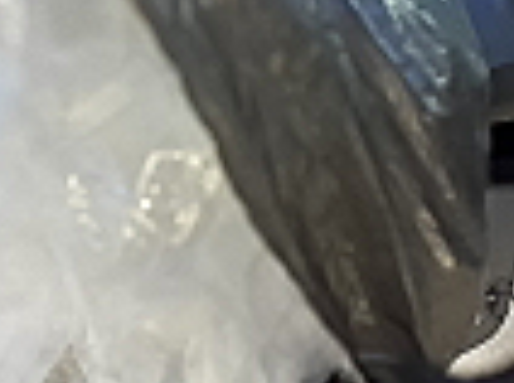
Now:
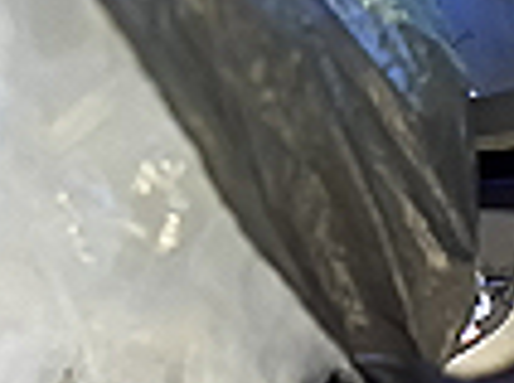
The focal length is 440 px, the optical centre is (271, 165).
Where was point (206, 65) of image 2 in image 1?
moved
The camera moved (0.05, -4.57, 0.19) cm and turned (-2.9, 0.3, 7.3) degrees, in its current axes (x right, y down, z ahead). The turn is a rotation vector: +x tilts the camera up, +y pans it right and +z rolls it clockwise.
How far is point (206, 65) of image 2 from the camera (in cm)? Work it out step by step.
Match in image 1: it moved, so can't triangulate
Depth ≈ 9.8 cm
